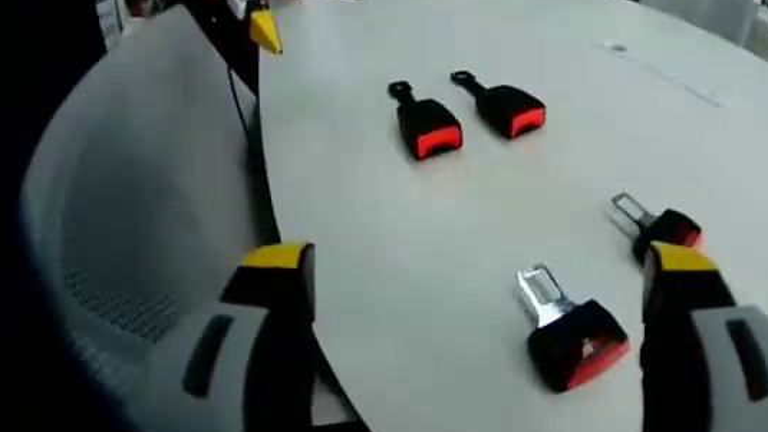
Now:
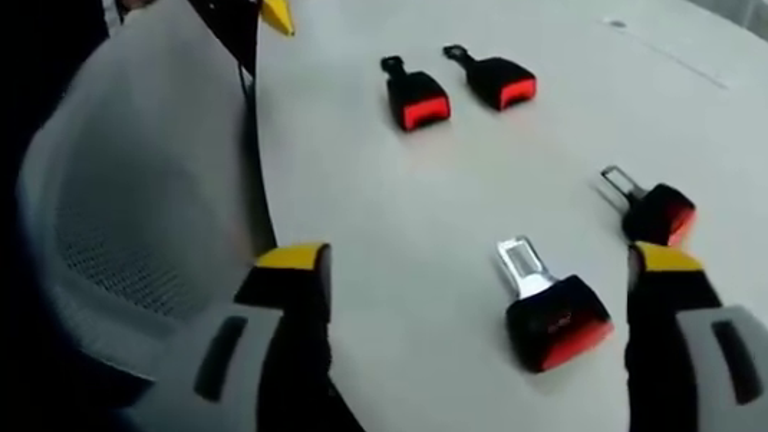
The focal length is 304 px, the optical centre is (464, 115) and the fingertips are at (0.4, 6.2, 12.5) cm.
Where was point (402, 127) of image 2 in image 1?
[415, 155]
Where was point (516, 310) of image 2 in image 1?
[536, 337]
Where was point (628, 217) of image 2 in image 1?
[638, 242]
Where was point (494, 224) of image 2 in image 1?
[511, 253]
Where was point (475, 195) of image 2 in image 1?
[491, 225]
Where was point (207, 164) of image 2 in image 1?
[209, 186]
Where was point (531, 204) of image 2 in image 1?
[546, 233]
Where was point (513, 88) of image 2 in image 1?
[523, 117]
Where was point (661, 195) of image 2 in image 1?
[669, 221]
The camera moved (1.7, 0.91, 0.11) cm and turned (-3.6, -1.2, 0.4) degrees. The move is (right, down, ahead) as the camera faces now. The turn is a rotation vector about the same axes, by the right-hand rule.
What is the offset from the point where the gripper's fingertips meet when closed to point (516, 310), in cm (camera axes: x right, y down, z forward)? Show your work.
Same point in image 1: (536, 337)
Lens distortion: too large to triangulate
Estimated depth ~ 13.6 cm
Right of the camera ~ 2.7 cm
Down from the camera ~ 10.4 cm
Offset = (right, down, depth) - fingertips = (2.7, 10.4, 13.6) - (0.4, 6.2, 12.5) = (2.3, 4.2, 1.1) cm
Would closing now pinch that exact spot? no
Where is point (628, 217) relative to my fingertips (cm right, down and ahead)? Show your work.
Same point in image 1: (638, 242)
Lens distortion: too large to triangulate
Estimated depth ~ 18.6 cm
Right of the camera ~ 11.7 cm
Down from the camera ~ 7.3 cm
Offset = (right, down, depth) - fingertips = (11.7, 7.3, 18.6) - (0.4, 6.2, 12.5) = (11.3, 1.1, 6.1) cm
Would closing now pinch that exact spot? no
